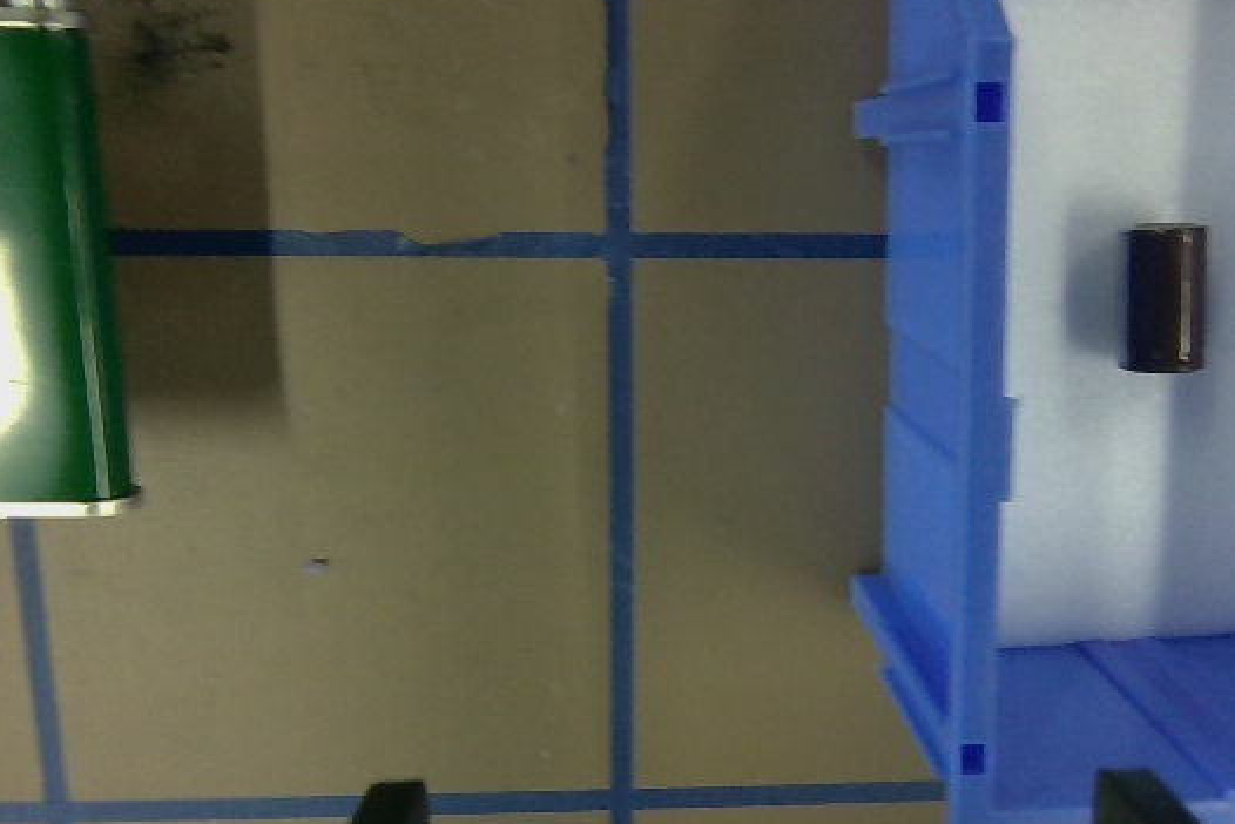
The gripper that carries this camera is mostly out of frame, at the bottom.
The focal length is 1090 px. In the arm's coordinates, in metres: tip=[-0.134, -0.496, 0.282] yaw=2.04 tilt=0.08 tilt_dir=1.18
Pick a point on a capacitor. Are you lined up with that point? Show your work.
Capacitor: pixel (1165, 254)
Going straight down, the gripper lands at: (666, 435)
Offset right in the picture: about 0.180 m
Offset up in the picture: about 0.070 m
Picture right, in the arm's axes = (cos(yaw), sin(yaw)) = (cos(2.04), sin(2.04)) = (-0.452, 0.892)
Picture up, in the arm's axes = (-sin(yaw), cos(yaw)) = (-0.892, -0.452)
Move = offset right * picture right + offset up * picture up = 0.180 * (-0.452, 0.892) + 0.070 * (-0.892, -0.452) = (-0.144, 0.129) m
Goal = tip + move = (-0.134, -0.496) + (-0.144, 0.129) = (-0.278, -0.367) m
Distance to move = sqrt((-0.144)^2 + 0.129^2) = 0.193 m
Lined up (within 0.02 m)? 0.193 >= 0.02, so no
